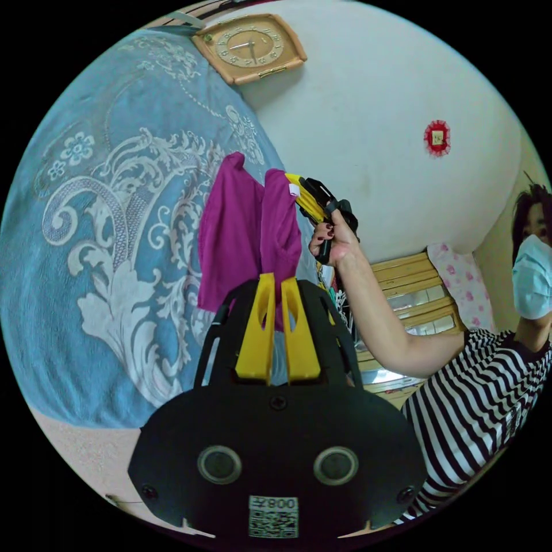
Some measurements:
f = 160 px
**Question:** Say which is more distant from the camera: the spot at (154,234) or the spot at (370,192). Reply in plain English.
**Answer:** The spot at (370,192) is further.

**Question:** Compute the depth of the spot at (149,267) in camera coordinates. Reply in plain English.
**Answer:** About 0.129 m.

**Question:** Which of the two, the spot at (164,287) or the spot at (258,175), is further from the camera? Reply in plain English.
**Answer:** The spot at (258,175) is farther.

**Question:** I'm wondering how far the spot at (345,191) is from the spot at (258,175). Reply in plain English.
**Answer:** It comes to 0.888 m.

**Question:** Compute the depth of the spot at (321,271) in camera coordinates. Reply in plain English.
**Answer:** Maybe 1.179 m.

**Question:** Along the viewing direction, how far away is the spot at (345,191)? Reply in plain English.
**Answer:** 1.054 m or so.

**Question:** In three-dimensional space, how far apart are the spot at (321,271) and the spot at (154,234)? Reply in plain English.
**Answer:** I'd say 1.137 m.

